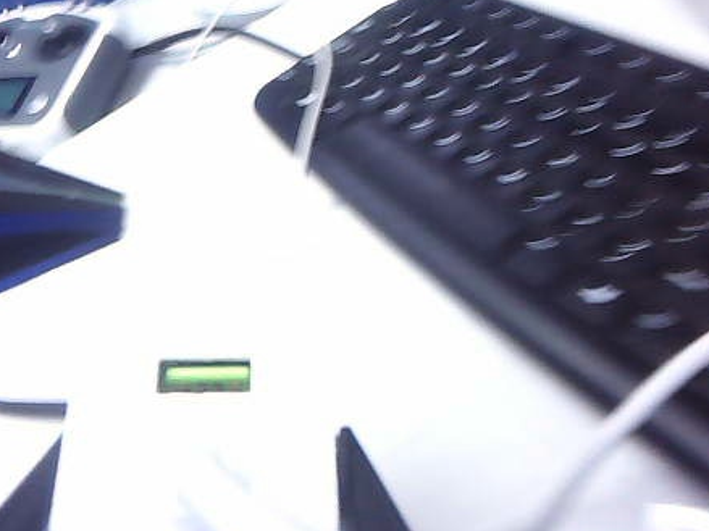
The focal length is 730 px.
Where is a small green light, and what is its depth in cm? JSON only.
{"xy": [180, 376], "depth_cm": 9.0}
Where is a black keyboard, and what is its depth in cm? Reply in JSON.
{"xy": [585, 183], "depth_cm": 28.4}
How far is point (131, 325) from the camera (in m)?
0.095
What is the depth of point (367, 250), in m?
0.346
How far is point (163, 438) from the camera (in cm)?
8.6
